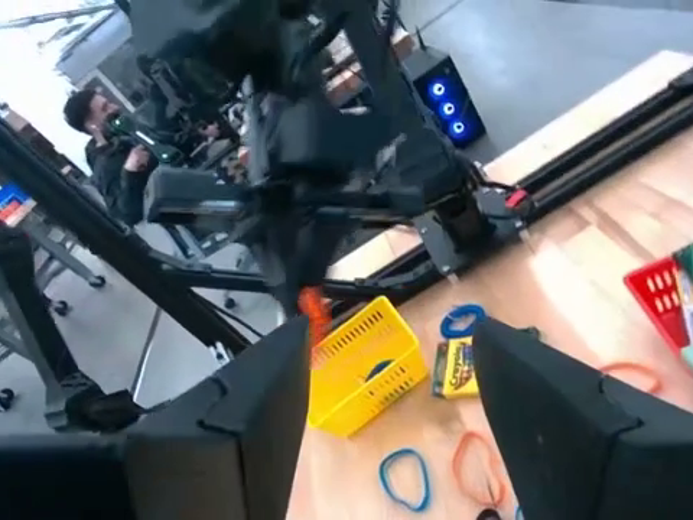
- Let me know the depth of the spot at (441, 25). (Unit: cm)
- Maybe 443.3 cm.
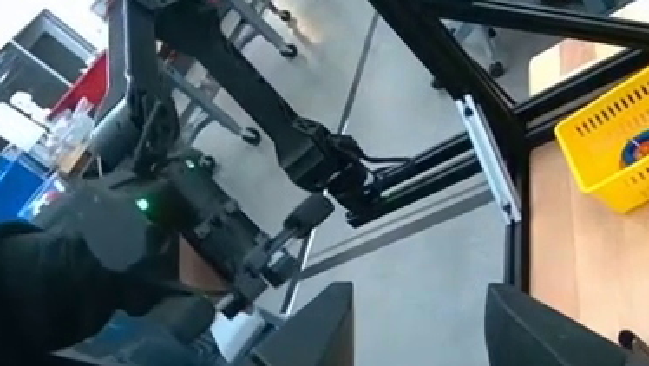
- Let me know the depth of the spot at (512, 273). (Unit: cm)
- Maybe 55.1 cm.
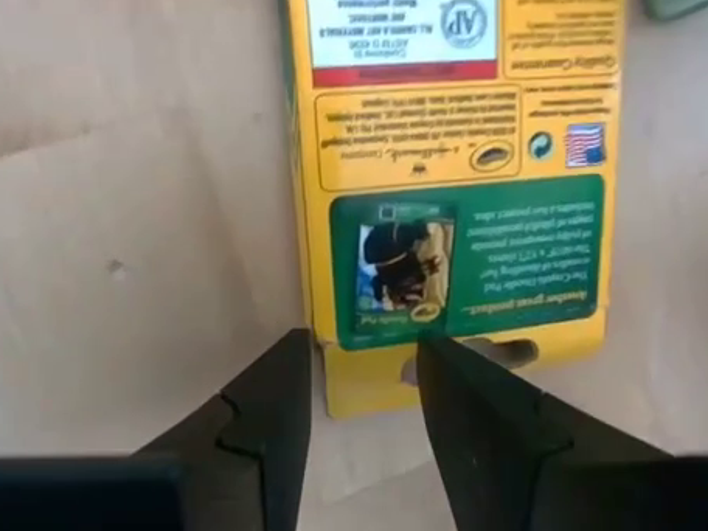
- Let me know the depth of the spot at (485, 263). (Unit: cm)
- Maybe 10.8 cm.
